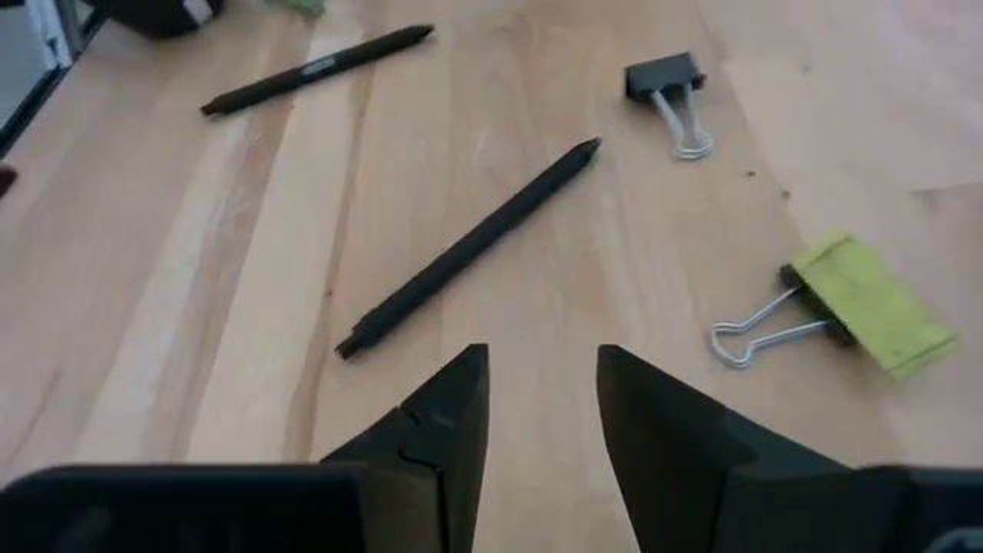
**To swap the places of the black binder clip at (x=664, y=82) and the yellow-green binder clip at (x=837, y=278), which way in the image must the yellow-green binder clip at (x=837, y=278) move, right or left?**
left

**From the camera's perspective, if the gripper moves sideways to knock the yellow-green binder clip at (x=837, y=278) aside, is the gripper side farthest from the yellow-green binder clip at (x=837, y=278) its left or right?**
left

**Scanning the photo bottom row first and moving up, which gets encountered earlier, the black binder clip at (x=664, y=82) or the yellow-green binder clip at (x=837, y=278)?**
the yellow-green binder clip

